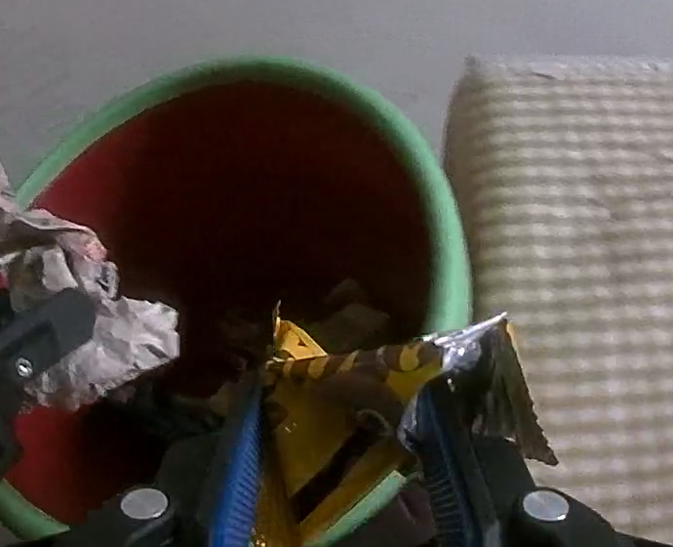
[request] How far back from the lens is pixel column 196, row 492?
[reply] 8.4 centimeters
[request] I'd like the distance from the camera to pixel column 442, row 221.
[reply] 22.3 centimeters
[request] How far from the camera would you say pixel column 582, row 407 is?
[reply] 21.2 centimeters
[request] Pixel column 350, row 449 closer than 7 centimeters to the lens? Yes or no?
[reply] no
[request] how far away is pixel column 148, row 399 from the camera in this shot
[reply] 39.8 centimeters
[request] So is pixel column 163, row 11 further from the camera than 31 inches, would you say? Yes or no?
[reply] no
